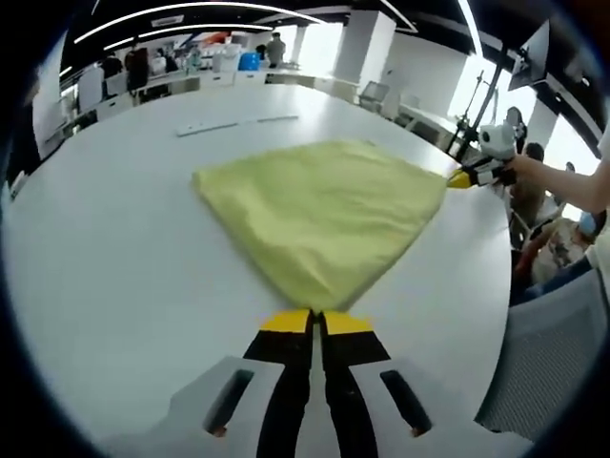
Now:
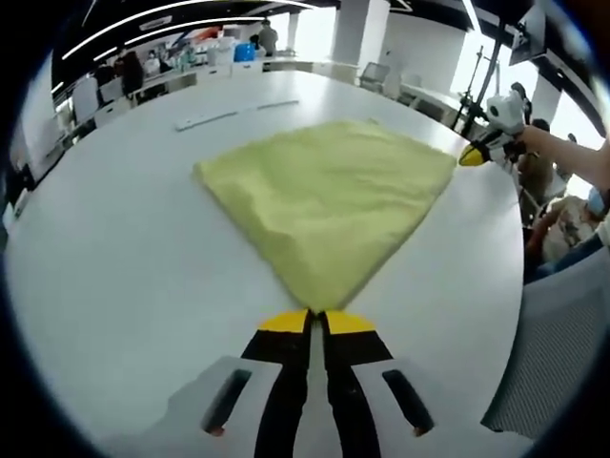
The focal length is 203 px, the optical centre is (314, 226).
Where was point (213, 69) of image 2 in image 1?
[216, 75]
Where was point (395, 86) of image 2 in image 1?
[393, 106]
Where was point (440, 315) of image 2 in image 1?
[426, 334]
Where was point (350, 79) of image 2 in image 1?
[349, 97]
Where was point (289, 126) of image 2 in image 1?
[287, 142]
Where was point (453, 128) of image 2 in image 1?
[447, 151]
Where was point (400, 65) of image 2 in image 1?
[400, 85]
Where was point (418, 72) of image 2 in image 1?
[417, 93]
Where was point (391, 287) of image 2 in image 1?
[378, 306]
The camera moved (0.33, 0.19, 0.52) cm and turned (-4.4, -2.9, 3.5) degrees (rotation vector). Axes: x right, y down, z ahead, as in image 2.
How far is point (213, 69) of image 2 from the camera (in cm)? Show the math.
Same point in image 1: (216, 75)
Lens distortion: too large to triangulate
Estimated depth: about 144.2 cm
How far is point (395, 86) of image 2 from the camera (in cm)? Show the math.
Same point in image 1: (393, 106)
Lens distortion: too large to triangulate
Estimated depth: about 227.3 cm
